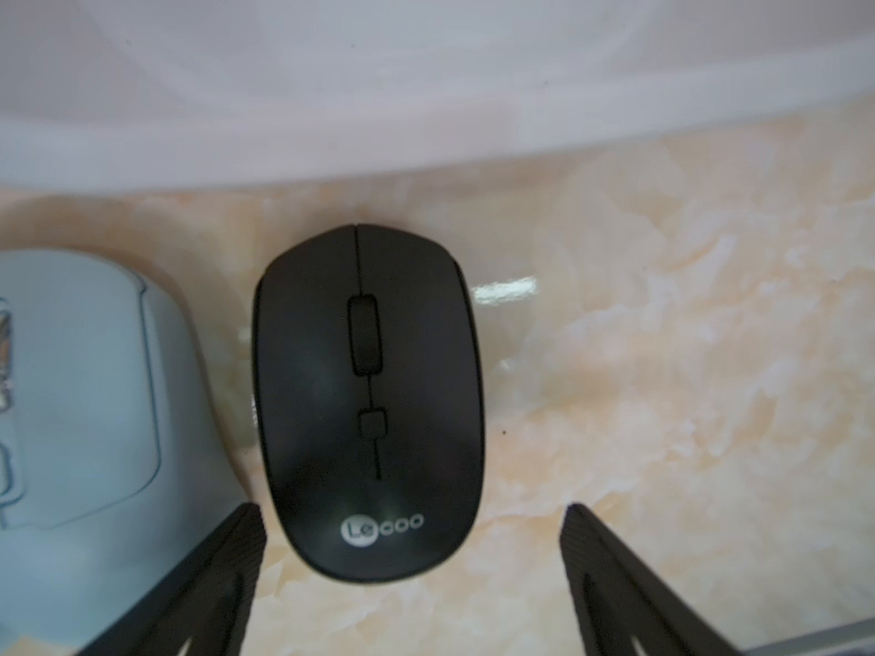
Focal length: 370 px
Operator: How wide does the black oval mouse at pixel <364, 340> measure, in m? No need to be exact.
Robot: It's about 0.06 m across.
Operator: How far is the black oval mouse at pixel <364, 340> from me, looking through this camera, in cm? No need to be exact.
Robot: Looks like 9 cm.
